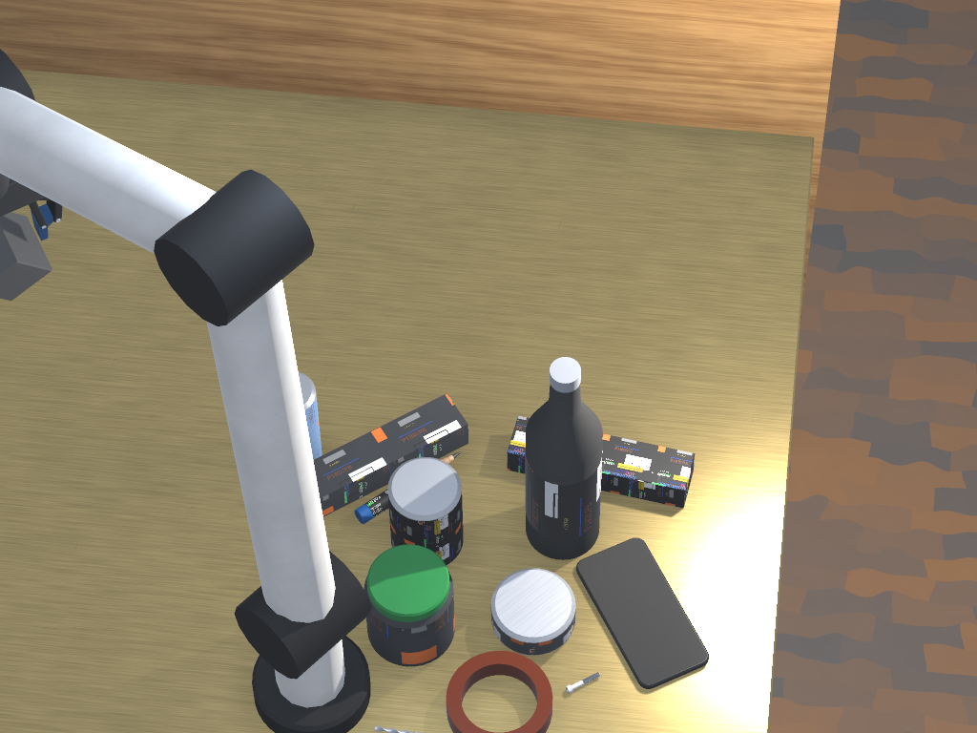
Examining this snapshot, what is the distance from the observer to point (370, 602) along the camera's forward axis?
3.336 meters

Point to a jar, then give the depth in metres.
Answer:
[410,605], 3.315 metres

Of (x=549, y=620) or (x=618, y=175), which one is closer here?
(x=549, y=620)

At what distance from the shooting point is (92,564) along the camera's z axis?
346.5 centimetres

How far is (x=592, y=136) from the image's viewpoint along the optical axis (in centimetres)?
375.1

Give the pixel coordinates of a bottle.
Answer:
[563,469]

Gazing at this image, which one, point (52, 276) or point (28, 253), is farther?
point (52, 276)

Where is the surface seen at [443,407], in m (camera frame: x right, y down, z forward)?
(-0.047, 0.042, 3.515)

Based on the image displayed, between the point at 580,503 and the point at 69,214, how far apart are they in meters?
0.708

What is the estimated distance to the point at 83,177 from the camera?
2.819 m

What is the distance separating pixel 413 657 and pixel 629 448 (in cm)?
32.2

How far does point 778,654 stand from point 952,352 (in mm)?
498

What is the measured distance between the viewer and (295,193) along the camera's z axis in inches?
146.20

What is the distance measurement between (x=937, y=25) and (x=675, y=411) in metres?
1.265

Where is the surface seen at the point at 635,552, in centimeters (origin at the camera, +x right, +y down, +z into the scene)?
(15.0, 18.9, 345.7)

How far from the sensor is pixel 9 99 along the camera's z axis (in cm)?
289.4

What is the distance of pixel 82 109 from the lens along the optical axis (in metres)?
3.778

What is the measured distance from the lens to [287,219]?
2.743 metres

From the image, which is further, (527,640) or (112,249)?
(112,249)
